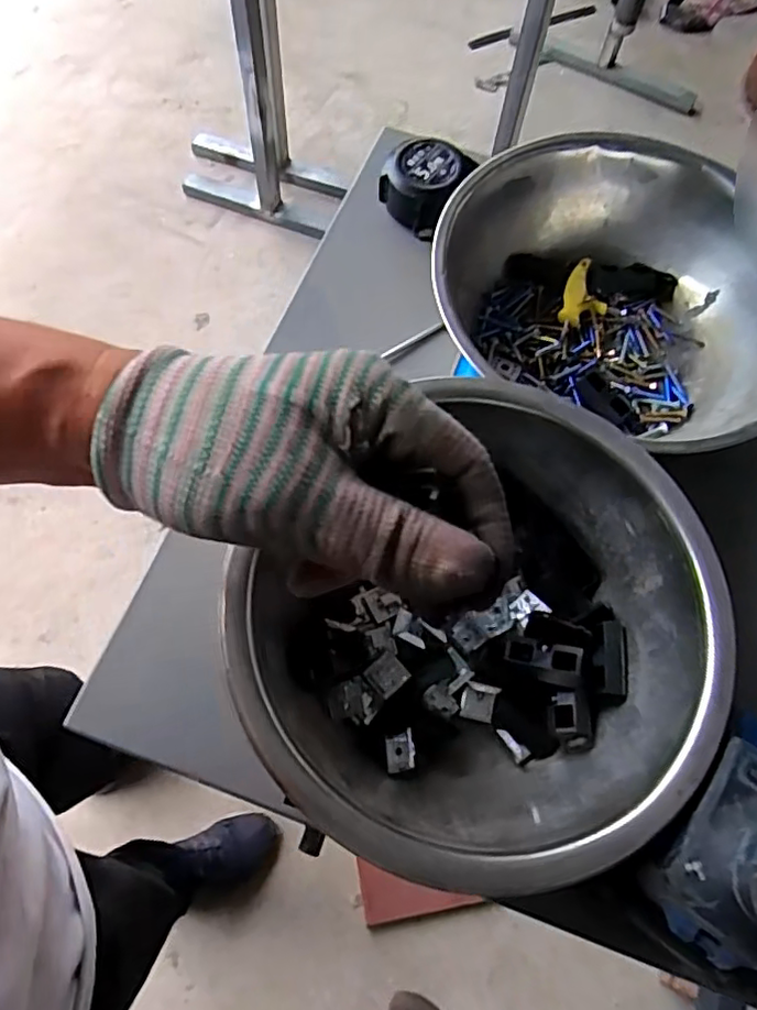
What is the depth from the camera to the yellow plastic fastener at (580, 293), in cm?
46.8
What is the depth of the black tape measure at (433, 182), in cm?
49.2
